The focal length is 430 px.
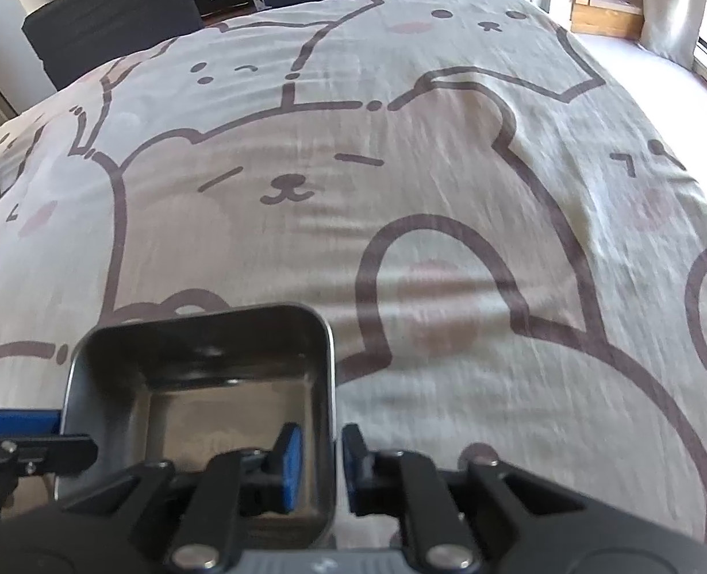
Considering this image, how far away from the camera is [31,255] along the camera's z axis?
11.73 inches

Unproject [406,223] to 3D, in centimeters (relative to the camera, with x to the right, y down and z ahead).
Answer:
(3.2, -3.8, 25.4)

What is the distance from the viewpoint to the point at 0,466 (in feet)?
0.361

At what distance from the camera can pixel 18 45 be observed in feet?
4.568

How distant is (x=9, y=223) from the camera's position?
13.01 inches

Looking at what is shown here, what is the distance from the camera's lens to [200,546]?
53 mm

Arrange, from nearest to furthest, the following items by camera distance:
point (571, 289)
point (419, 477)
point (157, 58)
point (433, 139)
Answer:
point (419, 477), point (571, 289), point (433, 139), point (157, 58)

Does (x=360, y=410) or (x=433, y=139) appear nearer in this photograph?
(x=360, y=410)

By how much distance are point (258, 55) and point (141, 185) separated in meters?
0.196

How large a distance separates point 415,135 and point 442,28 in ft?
0.634

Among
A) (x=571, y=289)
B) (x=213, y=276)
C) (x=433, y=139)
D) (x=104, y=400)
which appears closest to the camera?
(x=104, y=400)

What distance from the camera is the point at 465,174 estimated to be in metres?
0.270

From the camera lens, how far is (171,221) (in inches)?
11.20

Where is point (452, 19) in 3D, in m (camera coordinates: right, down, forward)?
(0.112, -0.296, 0.396)

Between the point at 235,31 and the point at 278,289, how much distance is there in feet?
1.289

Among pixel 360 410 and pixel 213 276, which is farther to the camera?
pixel 213 276

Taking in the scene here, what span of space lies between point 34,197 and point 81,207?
95 mm

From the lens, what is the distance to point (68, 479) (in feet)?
0.486

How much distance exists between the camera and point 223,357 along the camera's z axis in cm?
19.2

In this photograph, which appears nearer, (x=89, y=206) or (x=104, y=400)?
(x=104, y=400)

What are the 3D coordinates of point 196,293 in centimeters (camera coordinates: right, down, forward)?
(-9.5, 0.3, 24.8)

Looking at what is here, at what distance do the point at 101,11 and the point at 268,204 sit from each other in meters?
0.825

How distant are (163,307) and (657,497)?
0.300 meters
